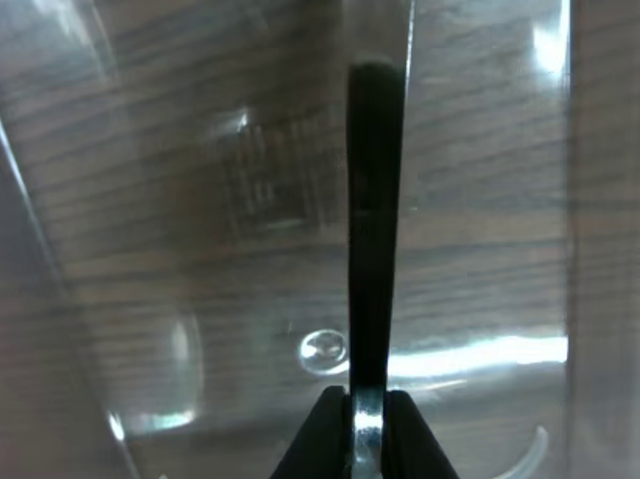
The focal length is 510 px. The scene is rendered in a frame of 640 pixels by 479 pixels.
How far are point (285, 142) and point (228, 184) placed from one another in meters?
0.022

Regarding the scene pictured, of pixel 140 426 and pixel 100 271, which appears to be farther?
pixel 140 426

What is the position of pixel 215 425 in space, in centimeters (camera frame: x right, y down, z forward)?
(-3.7, 6.7, 18.7)

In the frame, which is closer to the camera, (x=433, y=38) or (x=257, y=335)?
(x=433, y=38)

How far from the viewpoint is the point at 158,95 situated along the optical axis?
14.5 cm

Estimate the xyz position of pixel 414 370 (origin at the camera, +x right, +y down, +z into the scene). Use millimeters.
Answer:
(33, 46, 174)

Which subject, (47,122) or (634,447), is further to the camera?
(634,447)

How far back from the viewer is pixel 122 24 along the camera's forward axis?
139 mm

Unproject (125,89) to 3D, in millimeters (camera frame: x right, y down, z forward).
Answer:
(-54, -42, 145)

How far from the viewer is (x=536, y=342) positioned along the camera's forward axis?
167mm

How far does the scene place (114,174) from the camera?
0.154 metres

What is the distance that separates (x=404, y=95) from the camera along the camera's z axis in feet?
0.459

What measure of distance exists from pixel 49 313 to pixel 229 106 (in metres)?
0.092

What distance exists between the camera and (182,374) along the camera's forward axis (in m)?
0.179

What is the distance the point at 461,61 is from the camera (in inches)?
5.36

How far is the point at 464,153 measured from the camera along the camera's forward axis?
14.5 cm

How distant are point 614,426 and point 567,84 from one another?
0.128 m

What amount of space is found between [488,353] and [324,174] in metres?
0.084

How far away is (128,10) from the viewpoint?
0.450 feet

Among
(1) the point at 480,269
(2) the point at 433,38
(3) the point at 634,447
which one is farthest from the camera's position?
(3) the point at 634,447

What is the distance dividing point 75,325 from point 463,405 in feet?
0.443

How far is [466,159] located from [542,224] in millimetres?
33

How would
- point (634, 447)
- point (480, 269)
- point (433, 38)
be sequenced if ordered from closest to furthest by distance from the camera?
1. point (433, 38)
2. point (480, 269)
3. point (634, 447)
